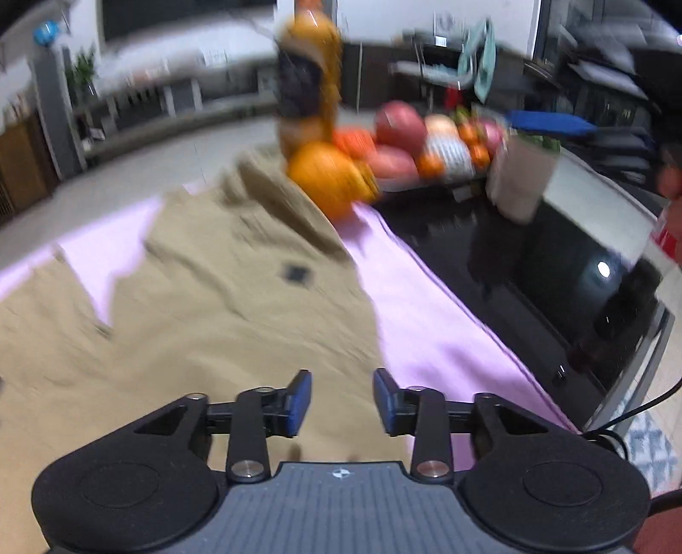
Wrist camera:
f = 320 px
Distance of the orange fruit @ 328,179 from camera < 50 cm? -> yes
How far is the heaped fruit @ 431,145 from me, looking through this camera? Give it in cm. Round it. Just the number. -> 42
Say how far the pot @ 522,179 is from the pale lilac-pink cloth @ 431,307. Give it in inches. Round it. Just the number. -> 10
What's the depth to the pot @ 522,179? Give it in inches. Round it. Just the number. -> 15
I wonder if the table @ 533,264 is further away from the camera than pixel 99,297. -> yes
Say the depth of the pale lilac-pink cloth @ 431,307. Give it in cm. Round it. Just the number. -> 32
